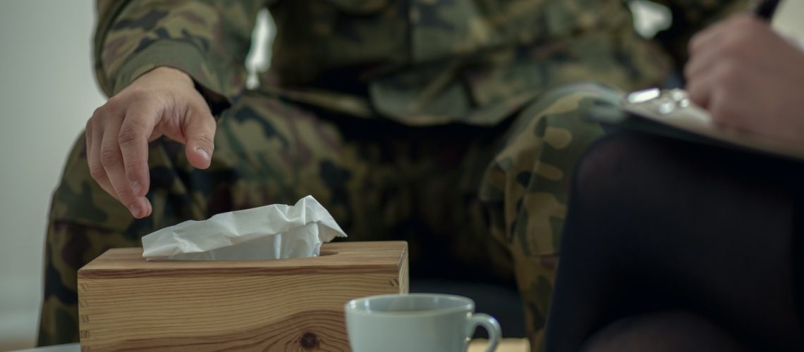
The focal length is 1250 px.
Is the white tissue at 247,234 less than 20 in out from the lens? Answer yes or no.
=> No
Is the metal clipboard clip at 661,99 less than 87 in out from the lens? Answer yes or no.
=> Yes
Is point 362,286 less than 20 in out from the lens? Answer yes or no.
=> No
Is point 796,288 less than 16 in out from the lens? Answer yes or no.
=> No
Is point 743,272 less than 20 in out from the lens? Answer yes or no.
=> No
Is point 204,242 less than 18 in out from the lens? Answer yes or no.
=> No
